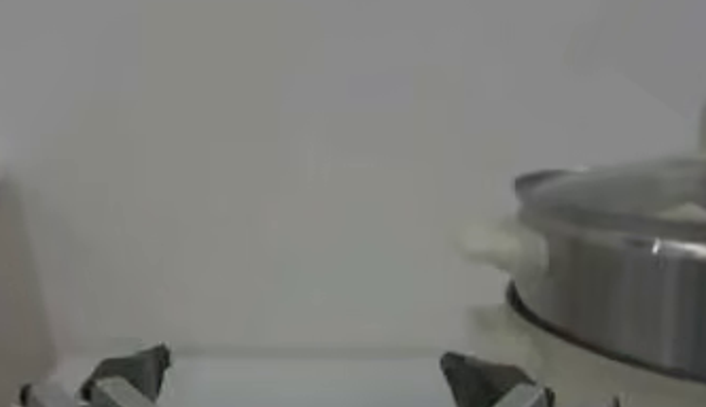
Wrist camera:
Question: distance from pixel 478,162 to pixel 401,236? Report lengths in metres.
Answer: About 0.111 metres apart.

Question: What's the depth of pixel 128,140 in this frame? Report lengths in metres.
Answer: That's 0.723 metres.

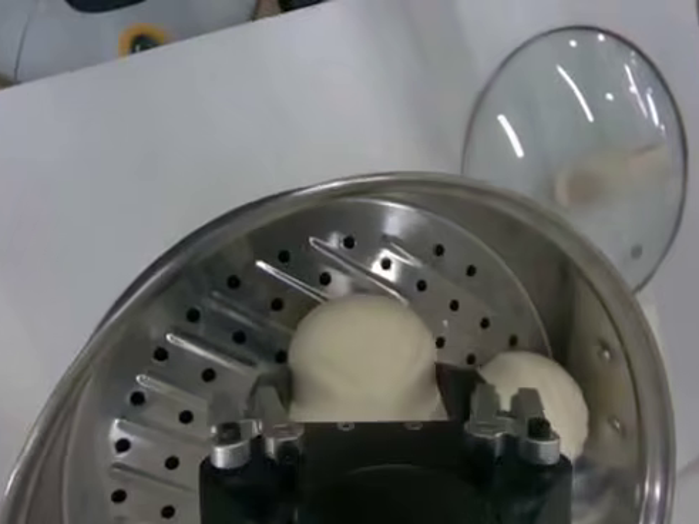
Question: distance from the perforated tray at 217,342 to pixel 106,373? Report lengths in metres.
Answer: About 0.050 metres apart.

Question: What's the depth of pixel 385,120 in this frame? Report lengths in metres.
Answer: That's 0.414 metres.

